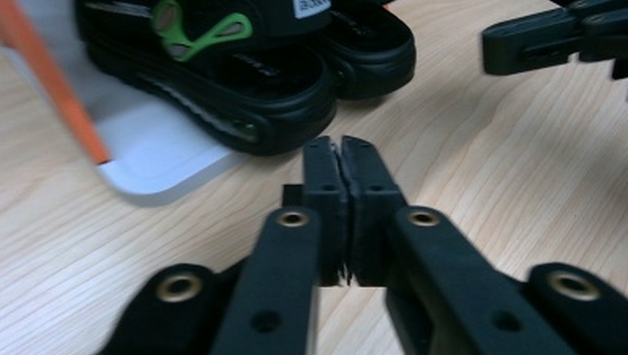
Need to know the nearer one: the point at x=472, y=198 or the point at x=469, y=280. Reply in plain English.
The point at x=469, y=280 is the nearer one.

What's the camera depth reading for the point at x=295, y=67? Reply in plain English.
It's roughly 181 mm from the lens.

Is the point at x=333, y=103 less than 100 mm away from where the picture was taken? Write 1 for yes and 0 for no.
0

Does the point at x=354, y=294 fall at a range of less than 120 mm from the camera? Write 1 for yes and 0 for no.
0

